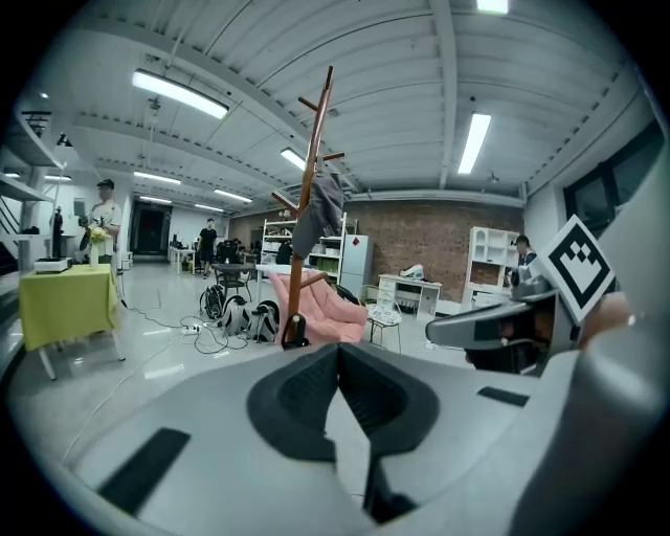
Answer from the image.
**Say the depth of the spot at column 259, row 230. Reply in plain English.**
The depth of the spot at column 259, row 230 is 495 cm.

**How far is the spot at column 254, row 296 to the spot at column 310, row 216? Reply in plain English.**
From the spot at column 254, row 296 to the spot at column 310, row 216 it is 298 cm.

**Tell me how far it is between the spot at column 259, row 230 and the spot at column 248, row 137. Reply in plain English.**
The vector from the spot at column 259, row 230 to the spot at column 248, row 137 has a length of 332 cm.

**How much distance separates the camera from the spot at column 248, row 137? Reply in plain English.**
Judging by eye, the spot at column 248, row 137 is 195 cm from the camera.

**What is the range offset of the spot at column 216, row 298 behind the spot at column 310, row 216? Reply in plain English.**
The spot at column 216, row 298 is farther from the camera than the spot at column 310, row 216 by 140 cm.

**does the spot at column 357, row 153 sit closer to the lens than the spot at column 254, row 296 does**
Yes

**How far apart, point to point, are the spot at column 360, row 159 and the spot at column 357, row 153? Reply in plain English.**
The spot at column 357, row 153 lies at a distance from the spot at column 360, row 159 of about 20 cm.

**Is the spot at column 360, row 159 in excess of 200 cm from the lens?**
Yes

